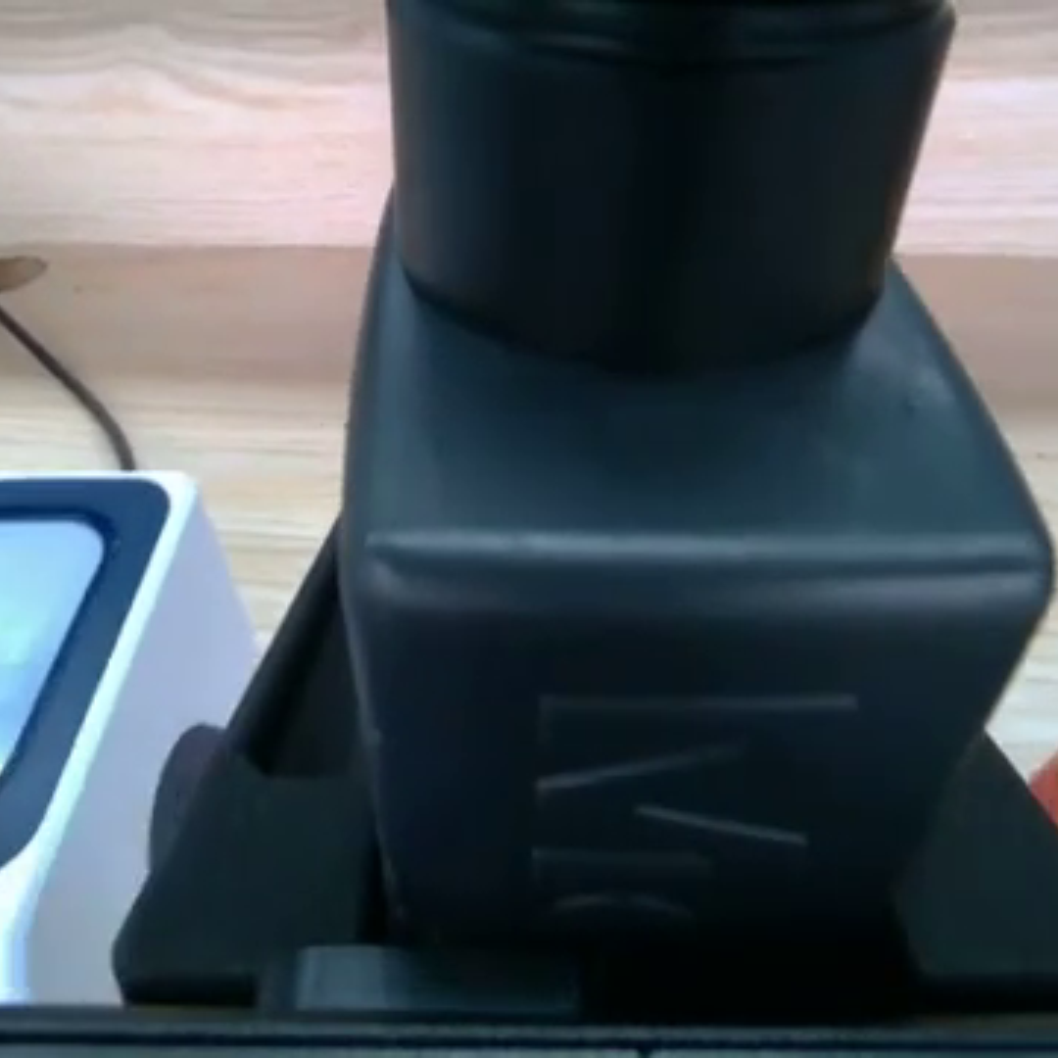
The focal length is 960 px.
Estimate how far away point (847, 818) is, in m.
0.060
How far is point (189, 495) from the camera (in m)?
0.204
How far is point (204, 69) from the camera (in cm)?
43.4
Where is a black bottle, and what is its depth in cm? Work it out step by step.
Position in the image: (695, 545)
Edge pixels: (348, 471), (1015, 471)
Span in the image = 1015 - 348 = 667 px
Physical span ≈ 3.7 cm
Distance from the camera = focal length * physical span / span in the image = 960 * 3.7 / 667 = 5.3 cm
